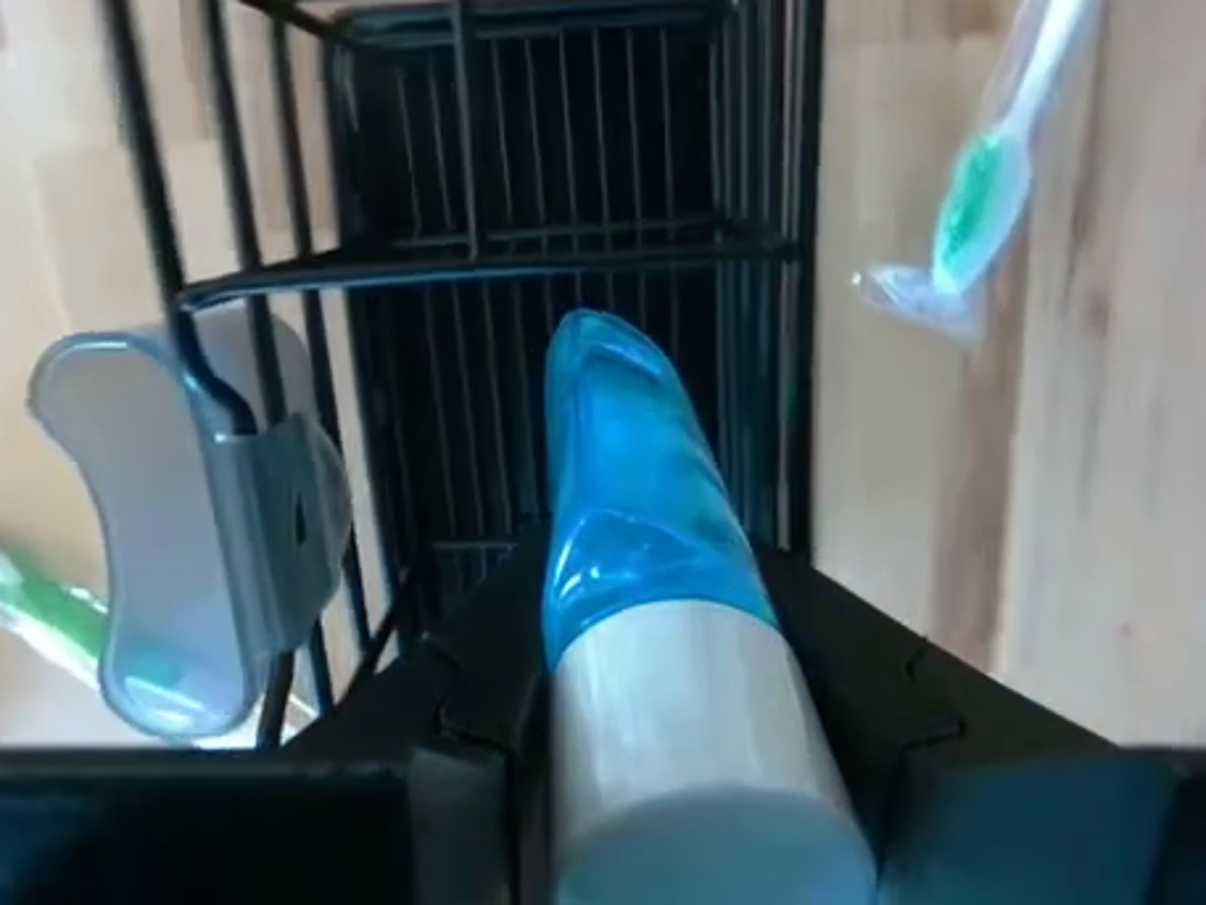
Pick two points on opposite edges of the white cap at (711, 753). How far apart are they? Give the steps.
Actual size ≈ 2.0 cm
Endpoints: (555, 753), (829, 753)
Apparent size = 829 - 555 = 274 px
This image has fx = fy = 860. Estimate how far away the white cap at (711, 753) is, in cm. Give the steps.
Distance = focal length * actual size / apparent size = 860 * 2.0 / 274 = 6.3 cm
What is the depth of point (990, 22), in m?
0.171
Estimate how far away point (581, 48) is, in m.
0.175
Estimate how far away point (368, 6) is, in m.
0.179
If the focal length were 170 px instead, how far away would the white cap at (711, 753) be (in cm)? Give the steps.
Distance = focal length * actual size / apparent size = 170 * 2.0 / 274 = 1.2 cm
